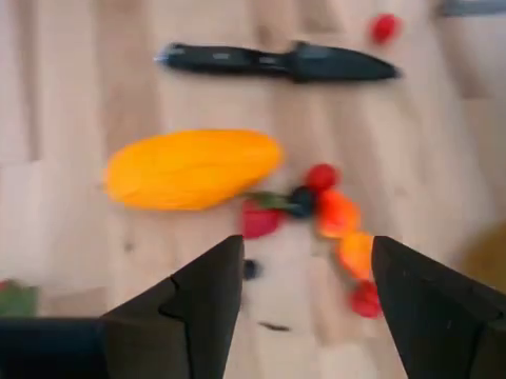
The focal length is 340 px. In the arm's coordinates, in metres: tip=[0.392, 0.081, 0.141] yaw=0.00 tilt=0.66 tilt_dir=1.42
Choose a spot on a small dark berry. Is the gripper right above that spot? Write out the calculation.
Small dark berry: at (251, 266)
Spot straight below the gripper: (265, 273)
Error right in the image ≈ -0.011 m
Error up in the image ≈ 0.004 m
Image right, in the arm's axes = (cos(yaw), sin(yaw)) = (cos(0.00), sin(0.00)) = (1.000, 0.000)
Image up, in the arm's axes = (-sin(yaw), cos(yaw)) = (0.000, 1.000)
Move = error right × image right + error up × image up = -0.011 × (1.000, 0.000) + 0.004 × (0.000, 1.000) = (-0.011, 0.004) m
Target = tip + move = (0.392, 0.081) + (-0.011, 0.004) = (0.381, 0.085) m
Length of the move = √((-0.011)² + 0.004²) = 0.012 m
Lined up (within 0.02 m)? 0.012 < 0.02, so yes
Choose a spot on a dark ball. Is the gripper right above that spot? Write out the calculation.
Dark ball: at (300, 210)
Spot straight below the gripper: (265, 273)
Error right in the image ≈ 0.024 m
Error up in the image ≈ 0.045 m
Image right, in the arm's axes = (cos(yaw), sin(yaw)) = (cos(0.00), sin(0.00)) = (1.000, 0.000)
Image up, in the arm's axes = (-sin(yaw), cos(yaw)) = (0.000, 1.000)
Move = error right × image right + error up × image up = 0.024 × (1.000, 0.000) + 0.045 × (0.000, 1.000) = (0.024, 0.045) m
Target = tip + move = (0.392, 0.081) + (0.024, 0.045) = (0.416, 0.126) m
Length of the move = √(0.024² + 0.045²) = 0.051 m
Lined up (within 0.02 m)? 0.051 ≥ 0.02, so no
